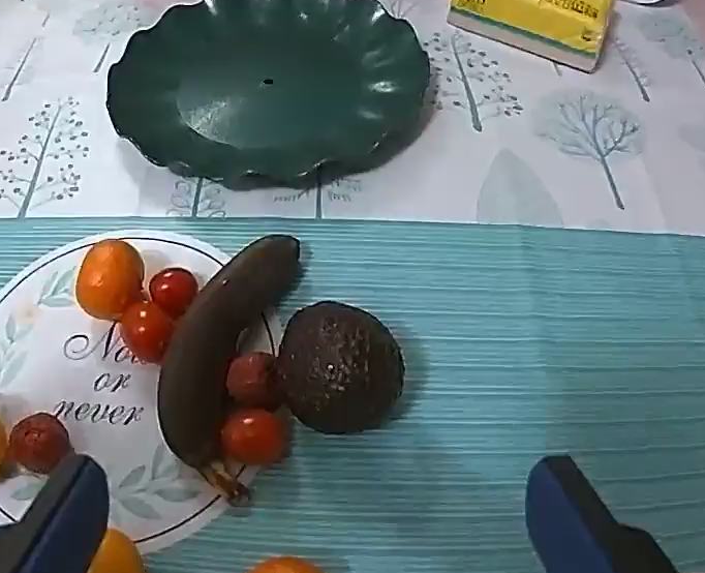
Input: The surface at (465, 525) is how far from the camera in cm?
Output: I'd estimate 29.1 cm.
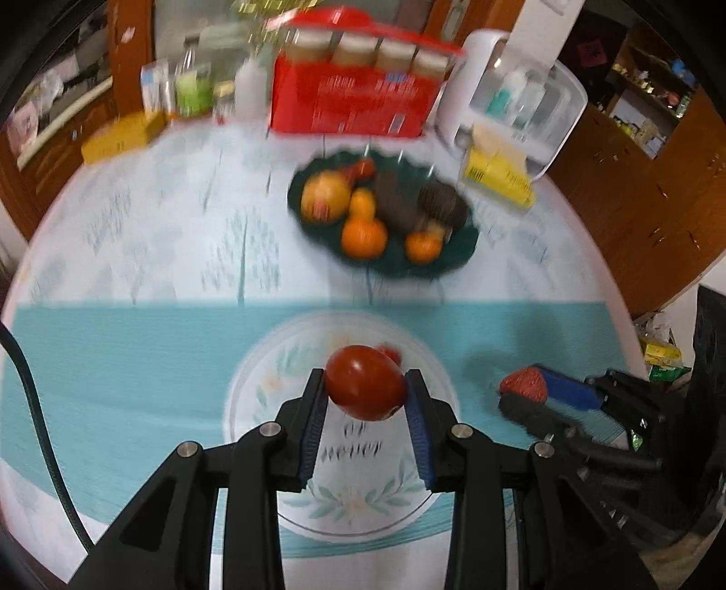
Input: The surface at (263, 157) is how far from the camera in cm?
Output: I'd estimate 36.0 cm.
